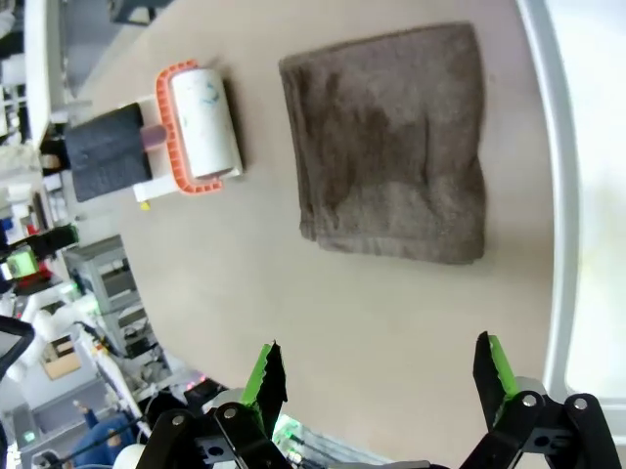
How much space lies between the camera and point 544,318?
8.23 inches

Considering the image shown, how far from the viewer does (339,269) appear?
322mm

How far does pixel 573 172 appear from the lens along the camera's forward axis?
167 millimetres

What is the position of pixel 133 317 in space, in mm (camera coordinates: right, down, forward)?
(-1126, 466, 2096)

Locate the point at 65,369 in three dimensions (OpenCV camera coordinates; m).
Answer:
(-1.926, 0.991, 2.257)

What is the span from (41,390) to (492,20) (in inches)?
232.54

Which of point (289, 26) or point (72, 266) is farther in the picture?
point (72, 266)

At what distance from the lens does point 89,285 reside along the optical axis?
5.773 feet

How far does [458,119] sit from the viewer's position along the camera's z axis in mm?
202

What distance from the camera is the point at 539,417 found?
68 millimetres

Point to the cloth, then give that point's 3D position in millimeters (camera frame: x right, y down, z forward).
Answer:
(396, 147), at (62, -68, 237)

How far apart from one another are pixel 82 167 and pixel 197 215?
181mm

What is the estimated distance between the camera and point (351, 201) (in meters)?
0.276

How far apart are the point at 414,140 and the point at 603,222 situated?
0.139m

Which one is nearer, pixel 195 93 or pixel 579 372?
pixel 579 372

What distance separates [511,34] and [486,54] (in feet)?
0.072

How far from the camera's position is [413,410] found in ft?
1.039

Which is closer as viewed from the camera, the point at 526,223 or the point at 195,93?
the point at 526,223
